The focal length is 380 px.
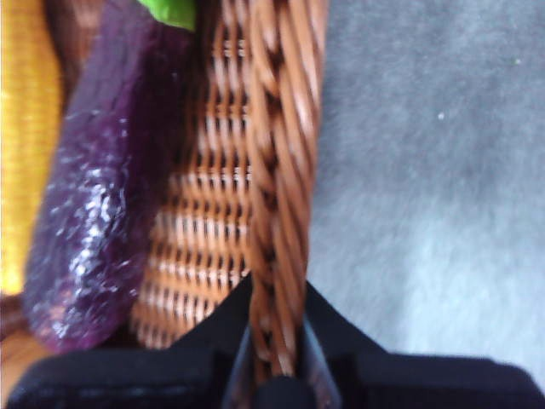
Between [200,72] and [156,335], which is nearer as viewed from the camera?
[200,72]

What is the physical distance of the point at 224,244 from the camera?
0.15 metres

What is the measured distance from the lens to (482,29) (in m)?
0.12

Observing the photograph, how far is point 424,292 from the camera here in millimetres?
148

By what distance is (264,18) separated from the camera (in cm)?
7.9

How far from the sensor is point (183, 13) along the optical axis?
4.91 inches

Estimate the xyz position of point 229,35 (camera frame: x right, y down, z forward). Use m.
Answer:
(-0.018, -0.059, 0.136)

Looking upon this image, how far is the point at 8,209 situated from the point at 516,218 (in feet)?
0.60

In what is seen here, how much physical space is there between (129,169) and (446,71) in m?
0.11

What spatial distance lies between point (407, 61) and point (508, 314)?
0.10 meters

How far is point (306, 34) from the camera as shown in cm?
7.7

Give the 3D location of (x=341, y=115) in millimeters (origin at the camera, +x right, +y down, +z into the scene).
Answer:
(23, -32, 142)

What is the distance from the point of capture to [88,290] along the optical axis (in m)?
0.13

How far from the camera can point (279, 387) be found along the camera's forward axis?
6.7 centimetres

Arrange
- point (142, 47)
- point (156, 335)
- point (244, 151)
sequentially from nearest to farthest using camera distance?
point (142, 47), point (244, 151), point (156, 335)

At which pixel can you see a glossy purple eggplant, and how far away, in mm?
[102, 196], 126 mm

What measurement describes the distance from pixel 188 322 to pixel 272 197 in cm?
9.4

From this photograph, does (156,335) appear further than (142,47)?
Yes
